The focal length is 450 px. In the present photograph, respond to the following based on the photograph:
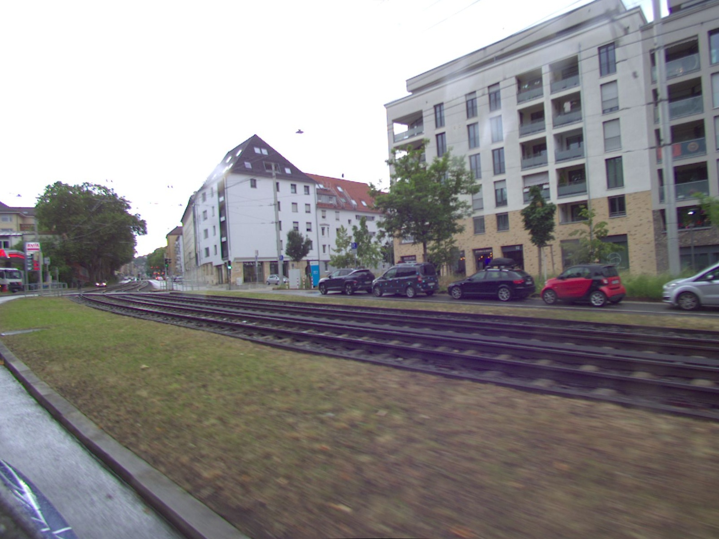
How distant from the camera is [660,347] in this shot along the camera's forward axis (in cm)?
709

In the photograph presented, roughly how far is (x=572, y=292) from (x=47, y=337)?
16.2m

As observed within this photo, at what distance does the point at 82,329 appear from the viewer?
11.1 meters

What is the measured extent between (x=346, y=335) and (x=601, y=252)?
2462cm

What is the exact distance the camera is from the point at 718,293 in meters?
13.4

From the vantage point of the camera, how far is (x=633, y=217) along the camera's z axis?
32797 mm

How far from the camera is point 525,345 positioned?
305 inches

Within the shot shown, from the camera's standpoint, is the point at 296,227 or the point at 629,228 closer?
the point at 629,228

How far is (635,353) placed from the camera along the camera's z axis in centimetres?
667

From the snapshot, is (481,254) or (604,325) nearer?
(604,325)

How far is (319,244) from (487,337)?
69.7 m

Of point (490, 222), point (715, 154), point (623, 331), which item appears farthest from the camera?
point (490, 222)

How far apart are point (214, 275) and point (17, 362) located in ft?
229

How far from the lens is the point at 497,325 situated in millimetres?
10872

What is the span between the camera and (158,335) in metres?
9.31

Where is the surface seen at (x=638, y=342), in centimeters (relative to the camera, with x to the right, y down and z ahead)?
(469, 119, 732)

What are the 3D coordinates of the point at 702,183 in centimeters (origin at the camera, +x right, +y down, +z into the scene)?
(2383, -581, 2997)

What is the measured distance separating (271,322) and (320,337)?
273 cm

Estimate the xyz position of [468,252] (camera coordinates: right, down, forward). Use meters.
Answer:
(10.51, -1.60, 42.39)

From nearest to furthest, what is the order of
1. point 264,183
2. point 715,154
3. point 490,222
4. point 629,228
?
1. point 715,154
2. point 629,228
3. point 490,222
4. point 264,183

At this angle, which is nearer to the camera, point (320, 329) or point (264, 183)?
point (320, 329)

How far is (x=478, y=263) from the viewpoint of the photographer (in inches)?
1728

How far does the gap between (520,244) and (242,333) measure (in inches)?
1315
